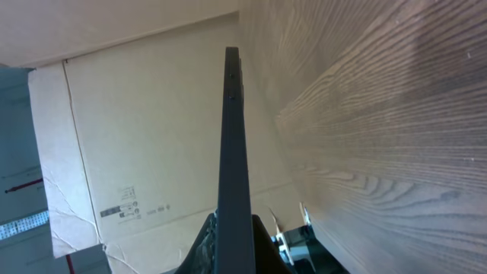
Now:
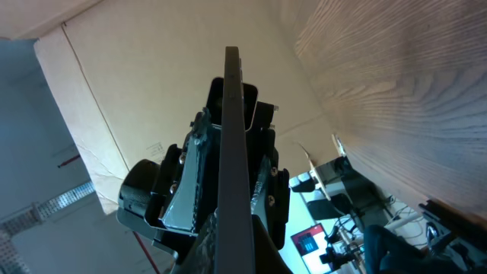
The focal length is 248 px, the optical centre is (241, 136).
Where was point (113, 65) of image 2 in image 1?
[104, 105]
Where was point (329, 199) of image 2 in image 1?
[292, 263]
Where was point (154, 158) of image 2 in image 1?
[123, 202]
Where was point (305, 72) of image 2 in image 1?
[281, 142]
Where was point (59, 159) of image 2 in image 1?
[9, 183]
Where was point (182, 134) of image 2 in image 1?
[157, 182]
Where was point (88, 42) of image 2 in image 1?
[85, 80]
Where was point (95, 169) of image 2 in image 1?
[56, 205]
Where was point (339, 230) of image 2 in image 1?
out of view
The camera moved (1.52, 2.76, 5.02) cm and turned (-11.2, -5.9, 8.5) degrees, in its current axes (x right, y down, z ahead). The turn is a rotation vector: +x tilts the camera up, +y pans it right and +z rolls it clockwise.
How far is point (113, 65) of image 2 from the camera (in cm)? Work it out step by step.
Same point in image 1: (104, 105)
Lens distortion: small
Without the rotation = (104, 105) rotated by (11.2, 5.9, -8.5) degrees = (125, 76)
Parallax in x = 125 - 113 = 12 px
Pixels from centre = 125 - 241 = -116 px
Depth = (focal length · move right - pixels from centre · move ahead) / parallax = (248 · 1.52 - (-116) · 5.02) / 12 = (376.96 - (-582.32)) / 12 = 959.28 / 12 = 79.9 cm
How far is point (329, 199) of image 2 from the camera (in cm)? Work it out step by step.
Same point in image 1: (292, 263)
Lens distortion: small
Without the rotation = (292, 263) rotated by (11.2, 5.9, -8.5) degrees = (329, 199)
Parallax in x = 329 - 329 = 0 px, too small to triangulate
Estimated depth ≈ 326.9 cm
